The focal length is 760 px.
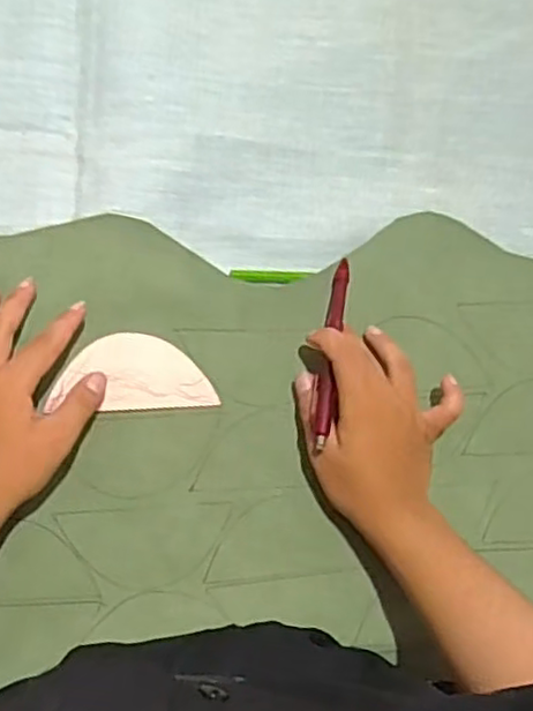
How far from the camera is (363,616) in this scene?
1.582 feet

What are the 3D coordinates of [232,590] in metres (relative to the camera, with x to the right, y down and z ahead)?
(-0.022, 0.156, 0.484)

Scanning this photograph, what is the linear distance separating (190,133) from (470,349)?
245 millimetres

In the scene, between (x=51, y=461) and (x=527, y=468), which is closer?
(x=51, y=461)

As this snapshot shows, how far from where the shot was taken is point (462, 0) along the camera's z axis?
0.612 meters

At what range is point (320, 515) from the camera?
510 mm

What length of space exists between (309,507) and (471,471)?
12.0 centimetres

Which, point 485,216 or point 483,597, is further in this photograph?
point 485,216

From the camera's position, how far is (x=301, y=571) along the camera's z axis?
495 mm

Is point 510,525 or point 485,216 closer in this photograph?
point 510,525

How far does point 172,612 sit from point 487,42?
46.4cm

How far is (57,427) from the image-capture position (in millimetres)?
452

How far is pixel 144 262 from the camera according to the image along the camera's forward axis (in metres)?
0.536

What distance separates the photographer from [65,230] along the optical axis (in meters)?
0.532

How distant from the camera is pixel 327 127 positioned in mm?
578

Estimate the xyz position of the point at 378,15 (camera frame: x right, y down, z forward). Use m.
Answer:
(0.078, -0.233, 0.600)

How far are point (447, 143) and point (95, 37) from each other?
25.6 cm

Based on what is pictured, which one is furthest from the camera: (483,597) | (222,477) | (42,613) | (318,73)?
(318,73)

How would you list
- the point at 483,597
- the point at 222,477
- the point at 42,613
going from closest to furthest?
the point at 483,597 → the point at 42,613 → the point at 222,477

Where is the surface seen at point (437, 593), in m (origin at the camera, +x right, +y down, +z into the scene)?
(0.098, 0.135, 0.417)

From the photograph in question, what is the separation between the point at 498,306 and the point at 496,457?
0.353 ft

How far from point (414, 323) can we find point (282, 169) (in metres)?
0.143

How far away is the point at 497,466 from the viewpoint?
545mm
